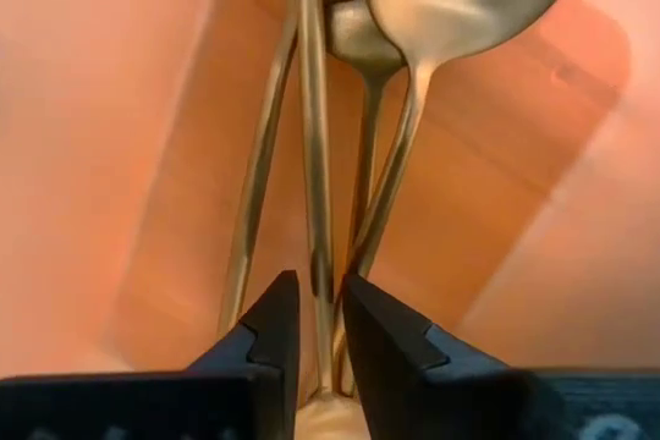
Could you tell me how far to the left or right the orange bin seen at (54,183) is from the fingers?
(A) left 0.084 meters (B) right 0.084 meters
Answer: (A) left 0.084 meters
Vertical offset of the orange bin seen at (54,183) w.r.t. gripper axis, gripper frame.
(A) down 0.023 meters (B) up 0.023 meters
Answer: (B) up 0.023 meters
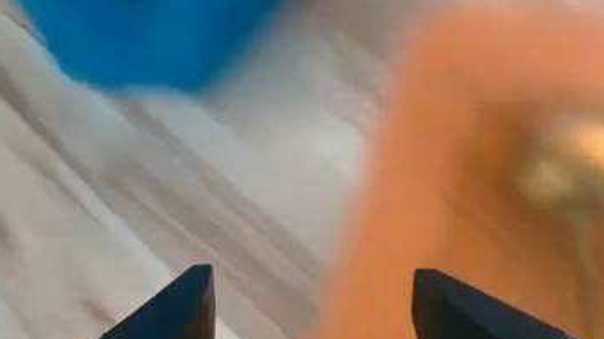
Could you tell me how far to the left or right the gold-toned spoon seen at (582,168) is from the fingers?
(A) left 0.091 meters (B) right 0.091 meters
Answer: (B) right 0.091 meters
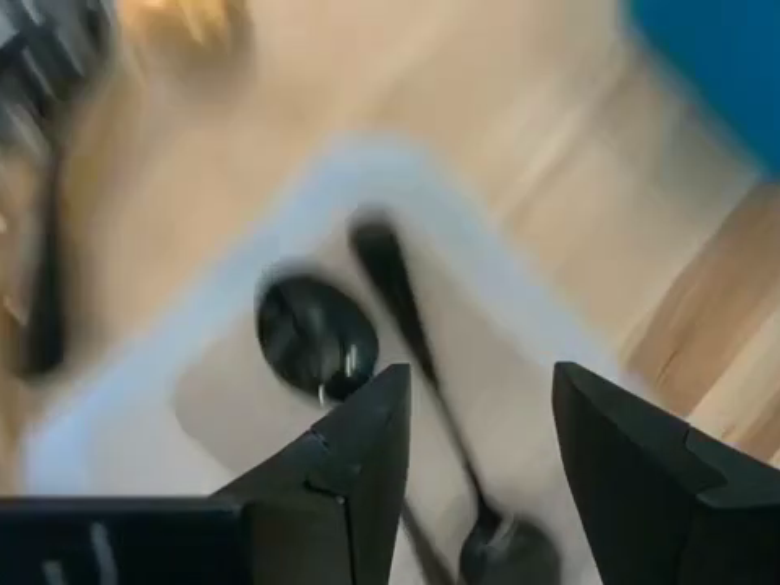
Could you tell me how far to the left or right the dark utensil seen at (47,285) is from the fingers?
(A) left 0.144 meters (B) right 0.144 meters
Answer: (A) left 0.144 meters
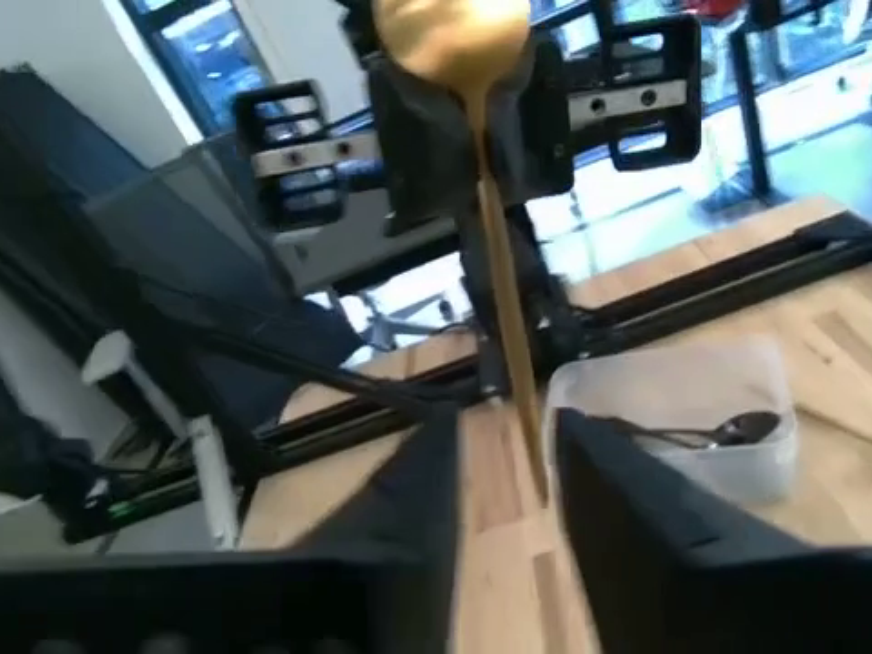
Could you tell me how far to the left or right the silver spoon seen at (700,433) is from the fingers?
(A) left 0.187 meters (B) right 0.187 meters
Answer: (B) right 0.187 meters
